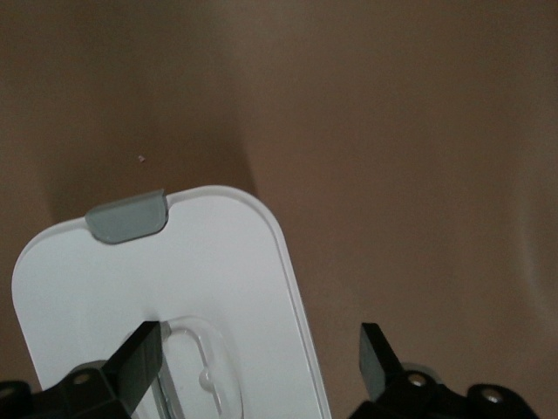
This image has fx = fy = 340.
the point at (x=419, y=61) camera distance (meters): 0.422
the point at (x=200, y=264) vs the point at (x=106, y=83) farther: point at (x=106, y=83)
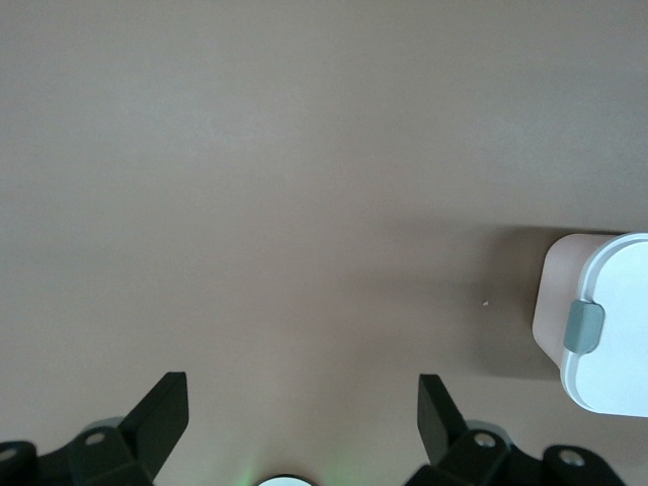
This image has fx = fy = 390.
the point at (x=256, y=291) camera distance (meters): 0.630
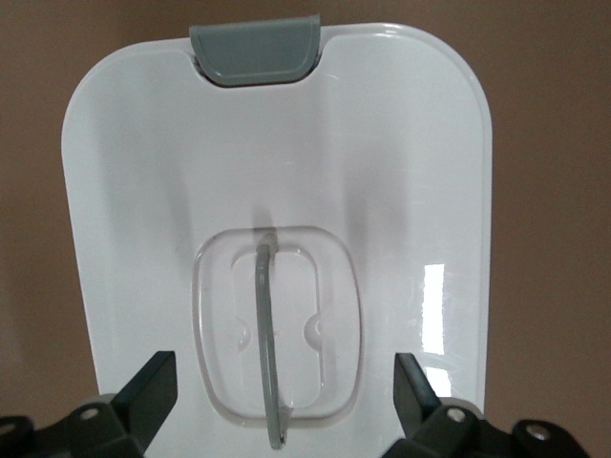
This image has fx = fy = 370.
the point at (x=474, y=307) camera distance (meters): 0.199
